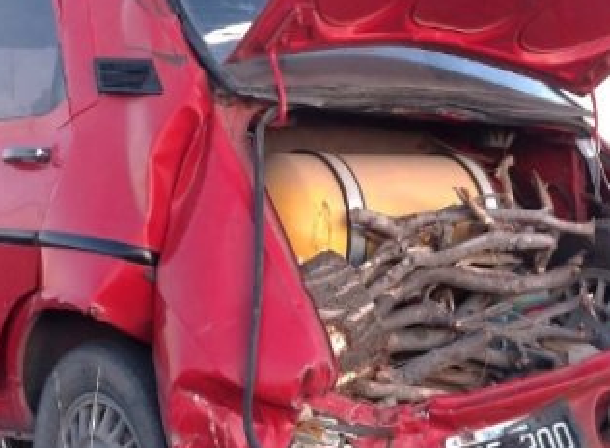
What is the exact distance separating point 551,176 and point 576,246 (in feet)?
0.80

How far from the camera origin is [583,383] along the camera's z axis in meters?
3.52

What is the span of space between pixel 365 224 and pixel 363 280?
0.65ft

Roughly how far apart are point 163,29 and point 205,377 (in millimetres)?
958

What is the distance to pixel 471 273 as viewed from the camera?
3903 mm

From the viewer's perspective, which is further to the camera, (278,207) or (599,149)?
(599,149)

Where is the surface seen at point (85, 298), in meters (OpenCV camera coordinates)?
(-0.57, 0.19, 3.43)

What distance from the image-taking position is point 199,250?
127 inches

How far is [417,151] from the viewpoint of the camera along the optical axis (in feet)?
14.3

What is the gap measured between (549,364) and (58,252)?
56.9 inches

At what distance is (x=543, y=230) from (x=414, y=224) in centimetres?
61

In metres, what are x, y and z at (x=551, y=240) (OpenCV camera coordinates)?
(0.75, 0.05, 4.13)

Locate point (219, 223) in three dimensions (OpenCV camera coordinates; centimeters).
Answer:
(-21, 0, 321)

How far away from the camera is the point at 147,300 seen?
3348mm

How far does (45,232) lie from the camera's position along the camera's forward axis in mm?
3610

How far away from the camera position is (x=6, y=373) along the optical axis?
3894mm

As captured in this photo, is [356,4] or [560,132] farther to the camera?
[560,132]

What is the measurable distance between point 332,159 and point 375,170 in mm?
142

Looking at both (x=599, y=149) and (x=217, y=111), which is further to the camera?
(x=599, y=149)

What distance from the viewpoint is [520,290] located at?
13.1ft

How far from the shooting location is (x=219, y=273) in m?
3.16
